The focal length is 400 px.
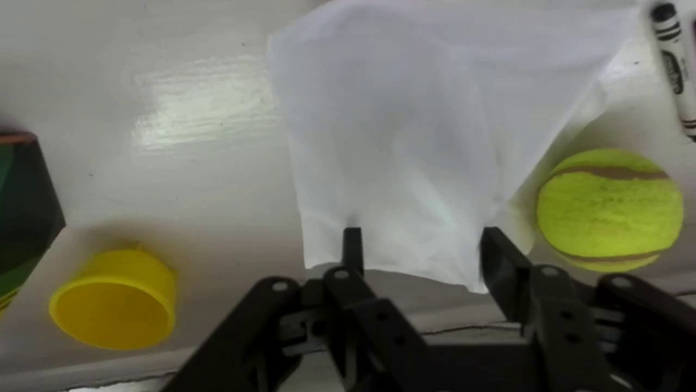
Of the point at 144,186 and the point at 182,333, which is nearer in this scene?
the point at 144,186

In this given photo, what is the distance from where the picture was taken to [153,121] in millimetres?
187

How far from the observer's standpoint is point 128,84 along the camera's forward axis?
0.576 feet

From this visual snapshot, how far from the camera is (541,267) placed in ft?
0.42

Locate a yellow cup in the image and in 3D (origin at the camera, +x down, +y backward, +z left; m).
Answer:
(115,300), at (0.059, -0.235, 0.138)

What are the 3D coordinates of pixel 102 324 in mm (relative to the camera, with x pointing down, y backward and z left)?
(73, -234, 145)

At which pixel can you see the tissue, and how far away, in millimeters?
[413,136], 180 millimeters

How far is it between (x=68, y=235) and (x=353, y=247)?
0.18 metres

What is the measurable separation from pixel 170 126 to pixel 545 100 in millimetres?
175

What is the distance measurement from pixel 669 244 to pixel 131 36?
0.25 metres

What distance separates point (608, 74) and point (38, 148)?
27.6cm

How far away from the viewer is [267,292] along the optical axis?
0.11m

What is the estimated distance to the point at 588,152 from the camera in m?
0.20

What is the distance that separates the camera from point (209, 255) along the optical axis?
24.6 centimetres

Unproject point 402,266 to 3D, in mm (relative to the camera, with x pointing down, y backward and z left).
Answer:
(33, -197, -26)

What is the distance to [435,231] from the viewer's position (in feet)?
0.61

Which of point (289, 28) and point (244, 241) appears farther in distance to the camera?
point (244, 241)

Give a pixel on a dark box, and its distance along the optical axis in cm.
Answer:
(27, 202), 18.4 cm

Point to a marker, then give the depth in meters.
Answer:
[674,71], 0.193 meters

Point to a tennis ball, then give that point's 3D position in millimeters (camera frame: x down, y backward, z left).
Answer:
(609, 209), at (5, -181, -117)

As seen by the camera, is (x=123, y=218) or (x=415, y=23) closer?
(x=415, y=23)

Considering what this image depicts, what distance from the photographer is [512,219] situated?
0.720ft
